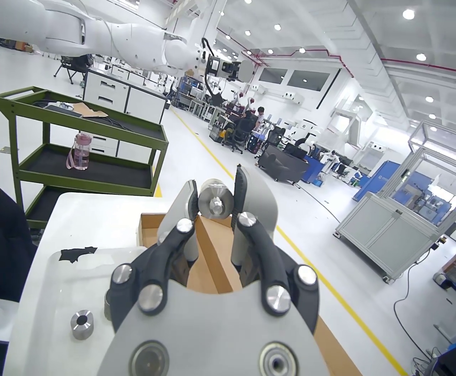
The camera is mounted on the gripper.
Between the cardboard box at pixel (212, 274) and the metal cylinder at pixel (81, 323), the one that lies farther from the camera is the cardboard box.
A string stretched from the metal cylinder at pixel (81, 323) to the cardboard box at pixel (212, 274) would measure 13 inches.
